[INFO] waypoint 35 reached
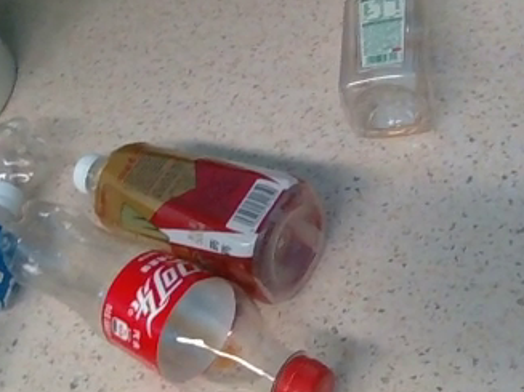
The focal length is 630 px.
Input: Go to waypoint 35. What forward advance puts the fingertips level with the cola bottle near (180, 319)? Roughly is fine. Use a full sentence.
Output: The remaining forward travel before the fingers are even with the cola bottle near (180, 319) is 18 cm.
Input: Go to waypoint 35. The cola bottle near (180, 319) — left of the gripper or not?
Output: yes
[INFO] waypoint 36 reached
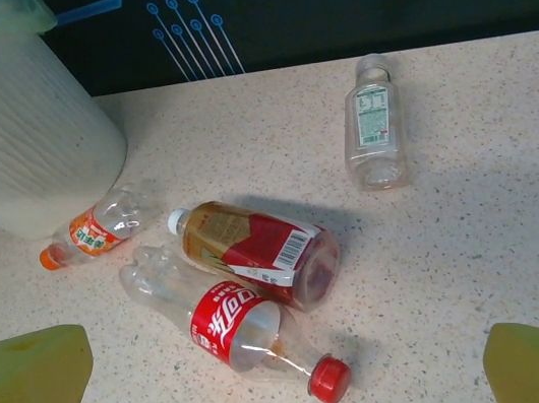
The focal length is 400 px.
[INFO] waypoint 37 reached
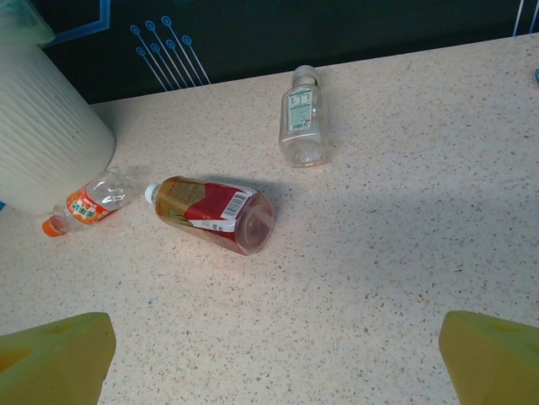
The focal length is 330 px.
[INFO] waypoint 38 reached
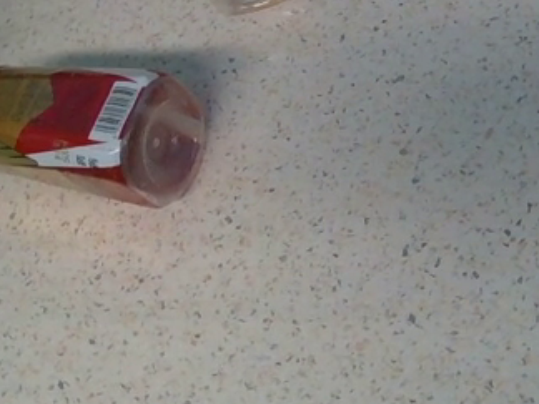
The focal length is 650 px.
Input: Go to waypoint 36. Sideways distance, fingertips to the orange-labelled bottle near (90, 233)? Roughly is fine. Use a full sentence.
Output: The left/right gap between the gripper fingers and the orange-labelled bottle near (90, 233) measures 22 cm to the left.
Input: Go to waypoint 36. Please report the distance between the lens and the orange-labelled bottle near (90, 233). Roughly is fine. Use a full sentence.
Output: Measured from the camera, the orange-labelled bottle near (90, 233) is 46 cm away.
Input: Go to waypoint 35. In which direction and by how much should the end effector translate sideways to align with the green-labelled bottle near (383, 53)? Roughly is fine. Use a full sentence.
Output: The lateral offset of the green-labelled bottle near (383, 53) from the gripper fingertips is 7 cm to the right.
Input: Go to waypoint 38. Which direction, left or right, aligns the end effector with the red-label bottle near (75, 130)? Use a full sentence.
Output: Horizontally, the red-label bottle near (75, 130) is offset from the gripper to the left.
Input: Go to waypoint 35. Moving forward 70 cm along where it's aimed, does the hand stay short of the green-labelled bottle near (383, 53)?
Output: no
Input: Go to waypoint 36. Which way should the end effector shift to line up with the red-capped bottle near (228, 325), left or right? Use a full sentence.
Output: The lateral correction needed for the red-capped bottle near (228, 325) is to the left.
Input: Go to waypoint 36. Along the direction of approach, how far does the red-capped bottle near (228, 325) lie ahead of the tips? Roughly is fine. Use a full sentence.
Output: Depth-wise, along the approach, the red-capped bottle near (228, 325) lies in front of the fingers by 16 cm.
